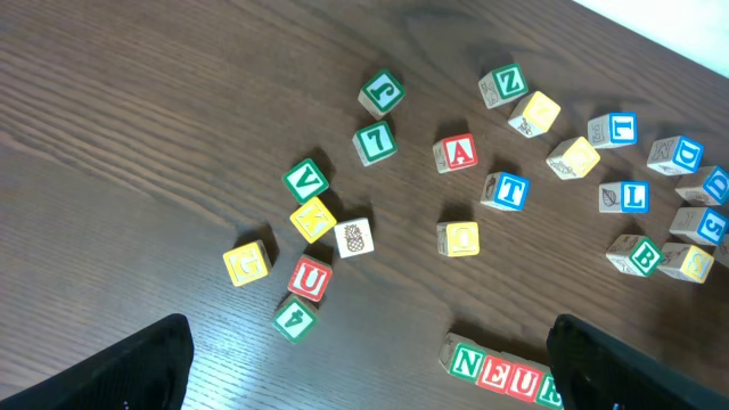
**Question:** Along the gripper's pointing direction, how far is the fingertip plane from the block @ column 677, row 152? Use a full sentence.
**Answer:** Measured along the approach axis, the fingertips are short of the block @ column 677, row 152 by 28.4 centimetres.

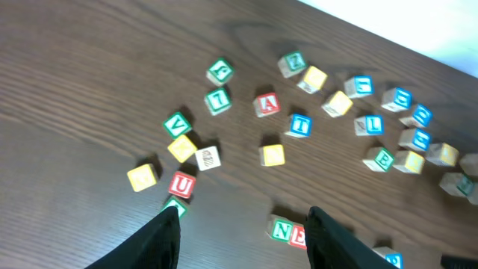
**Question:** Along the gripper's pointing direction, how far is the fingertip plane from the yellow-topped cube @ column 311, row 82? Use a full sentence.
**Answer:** Measured along the approach axis, the fingertips are short of the yellow-topped cube @ column 311, row 82 by 31.9 centimetres.

